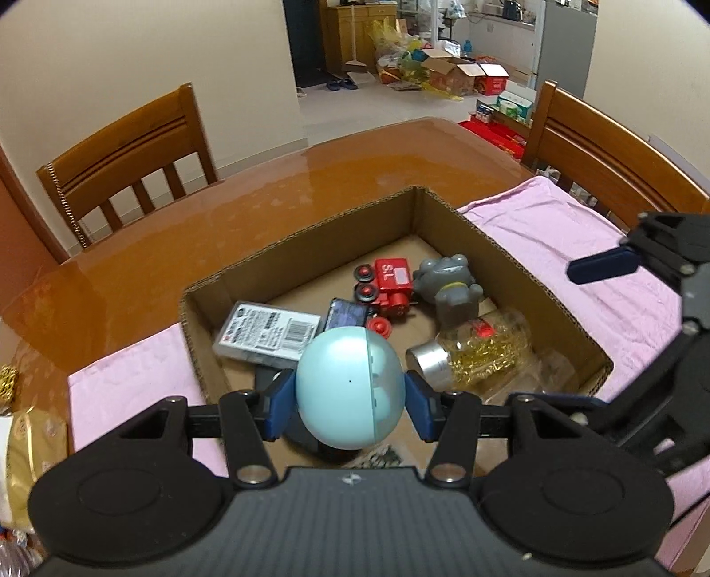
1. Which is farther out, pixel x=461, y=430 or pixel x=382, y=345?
pixel x=382, y=345
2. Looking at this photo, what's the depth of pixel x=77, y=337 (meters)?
~0.309 metres
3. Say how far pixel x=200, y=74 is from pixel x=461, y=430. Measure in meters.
~1.956 metres
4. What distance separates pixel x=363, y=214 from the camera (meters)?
~0.299 metres
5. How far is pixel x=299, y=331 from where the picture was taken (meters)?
~0.261 metres
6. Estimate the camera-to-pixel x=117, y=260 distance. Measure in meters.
~0.386 metres
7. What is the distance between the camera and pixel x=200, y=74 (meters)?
~1.337 metres
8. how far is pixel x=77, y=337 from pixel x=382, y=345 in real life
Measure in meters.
~0.396 metres
